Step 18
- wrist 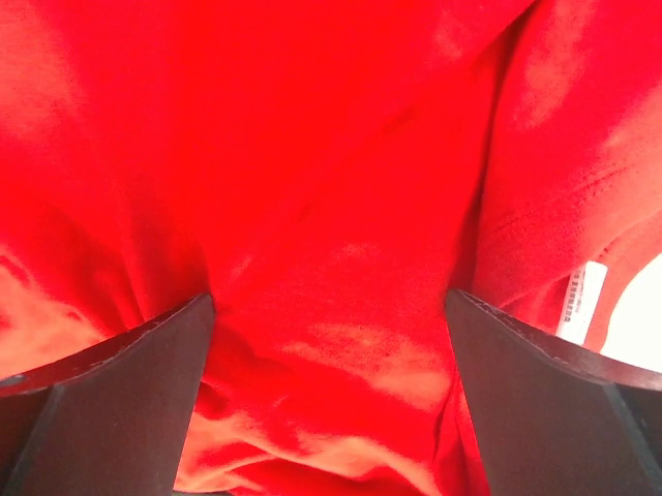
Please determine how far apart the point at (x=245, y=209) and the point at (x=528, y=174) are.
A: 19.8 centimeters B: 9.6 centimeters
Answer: B
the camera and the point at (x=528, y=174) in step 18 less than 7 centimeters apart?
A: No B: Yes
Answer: A
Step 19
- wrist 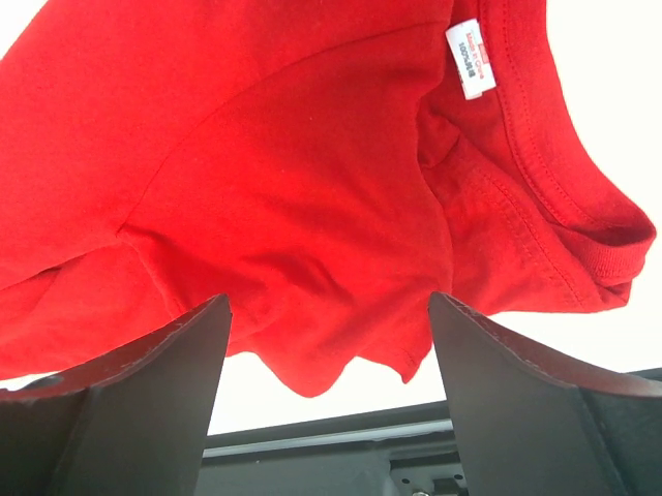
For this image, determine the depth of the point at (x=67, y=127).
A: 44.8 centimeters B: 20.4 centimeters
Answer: B
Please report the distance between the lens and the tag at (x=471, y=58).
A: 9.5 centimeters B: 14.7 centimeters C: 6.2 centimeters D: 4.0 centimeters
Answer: B
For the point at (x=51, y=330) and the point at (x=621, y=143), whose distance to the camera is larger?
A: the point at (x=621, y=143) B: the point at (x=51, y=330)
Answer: B
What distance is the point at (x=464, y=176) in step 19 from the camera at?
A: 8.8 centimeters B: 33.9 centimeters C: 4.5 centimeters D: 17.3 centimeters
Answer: D
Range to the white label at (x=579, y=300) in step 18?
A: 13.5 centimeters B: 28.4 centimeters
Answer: A
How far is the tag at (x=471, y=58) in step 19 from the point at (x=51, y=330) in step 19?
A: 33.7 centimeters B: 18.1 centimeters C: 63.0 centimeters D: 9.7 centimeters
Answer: A
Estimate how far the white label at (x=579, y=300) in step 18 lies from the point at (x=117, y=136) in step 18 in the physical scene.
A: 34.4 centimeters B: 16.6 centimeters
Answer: B
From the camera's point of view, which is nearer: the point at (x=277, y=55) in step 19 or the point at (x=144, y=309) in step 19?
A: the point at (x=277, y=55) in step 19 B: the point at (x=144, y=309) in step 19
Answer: A
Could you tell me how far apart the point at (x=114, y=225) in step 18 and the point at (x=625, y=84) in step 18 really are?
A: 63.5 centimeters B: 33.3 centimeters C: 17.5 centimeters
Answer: C
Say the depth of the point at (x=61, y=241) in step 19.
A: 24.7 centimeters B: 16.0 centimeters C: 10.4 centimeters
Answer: A
